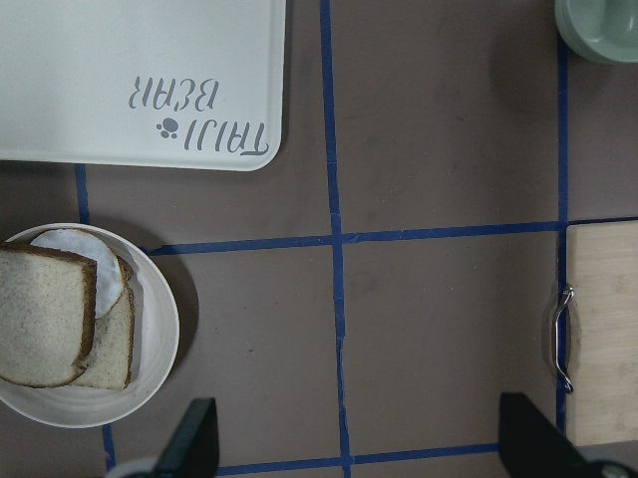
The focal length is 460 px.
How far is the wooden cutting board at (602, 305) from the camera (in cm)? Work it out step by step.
Real span: about 23.5 cm
Edges: (602, 224), (602, 442)
Span in pixels = 442 - 224 = 218 px
Distance = focal length * real span / span in pixels = 460 * 23.5 / 218 = 49.6 cm
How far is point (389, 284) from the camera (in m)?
0.471
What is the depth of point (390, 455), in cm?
49.1
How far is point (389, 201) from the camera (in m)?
0.462
